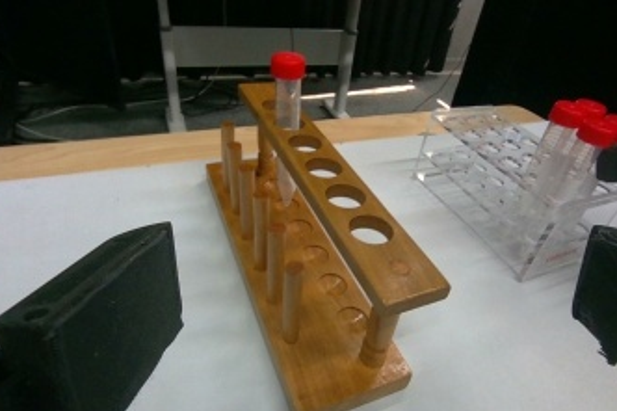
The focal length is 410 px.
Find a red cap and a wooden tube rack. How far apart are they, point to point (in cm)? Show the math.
Red cap: at (287, 64), depth ≈ 24.4 cm
Wooden tube rack: at (368, 278), depth ≈ 17.8 cm
Gap across the image ≈ 12.9 cm
Depth gap = 24.4 − 17.8 = 6.6 cm
Straight-line distance = √(gap across the image² + depth gap²) = √(12.9² + 6.6²) = 14.5 cm
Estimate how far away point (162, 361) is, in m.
0.224
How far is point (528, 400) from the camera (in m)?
0.237
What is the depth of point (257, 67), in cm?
216.3
